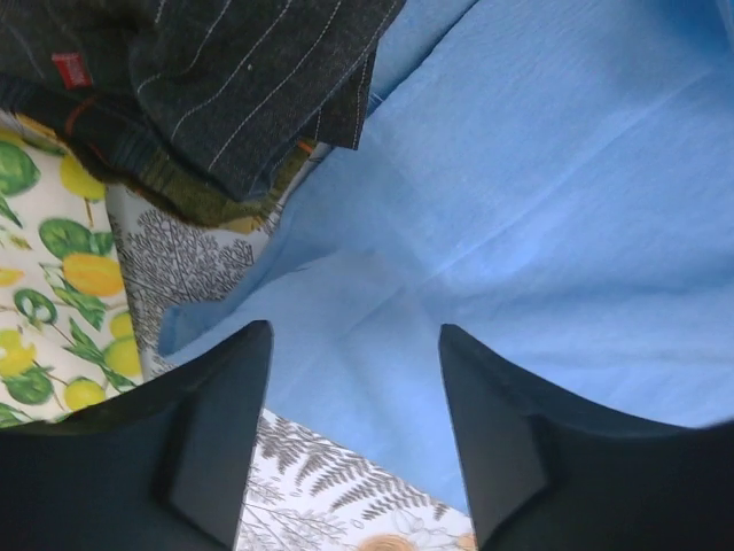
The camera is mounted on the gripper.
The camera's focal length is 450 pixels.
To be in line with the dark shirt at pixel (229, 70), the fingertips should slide 2.8 cm to the left.
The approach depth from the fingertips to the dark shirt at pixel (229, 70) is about 2.1 cm.
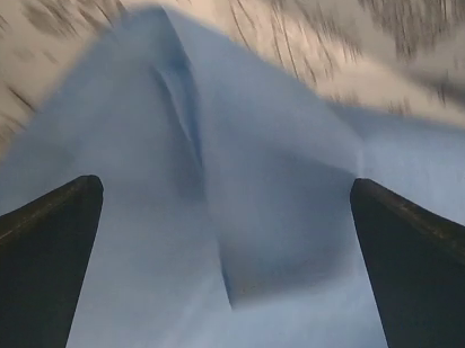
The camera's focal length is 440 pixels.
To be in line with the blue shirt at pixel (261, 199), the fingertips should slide 1.5 cm to the right.
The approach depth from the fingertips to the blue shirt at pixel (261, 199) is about 1.7 cm.
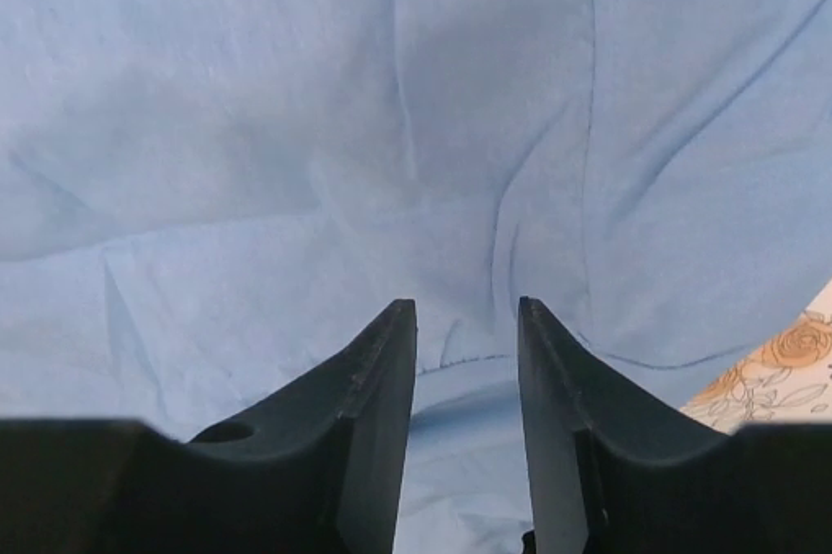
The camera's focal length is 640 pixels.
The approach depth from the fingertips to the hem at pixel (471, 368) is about 5.0 cm.
